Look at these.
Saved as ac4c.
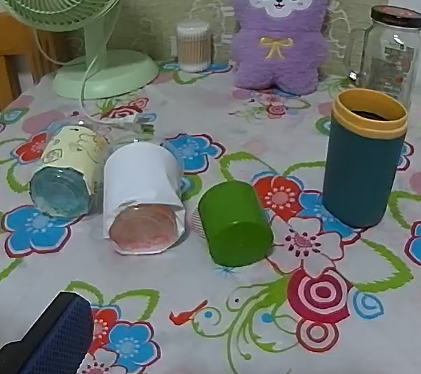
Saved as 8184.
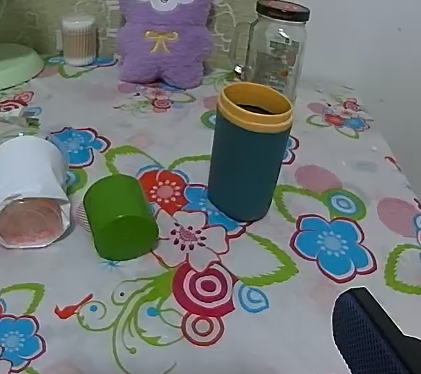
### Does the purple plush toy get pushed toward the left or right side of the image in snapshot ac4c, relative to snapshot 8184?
Right

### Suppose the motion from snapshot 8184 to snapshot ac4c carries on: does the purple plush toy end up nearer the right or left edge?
Right

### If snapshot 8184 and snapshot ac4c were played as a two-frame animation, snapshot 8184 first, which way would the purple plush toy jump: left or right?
Right

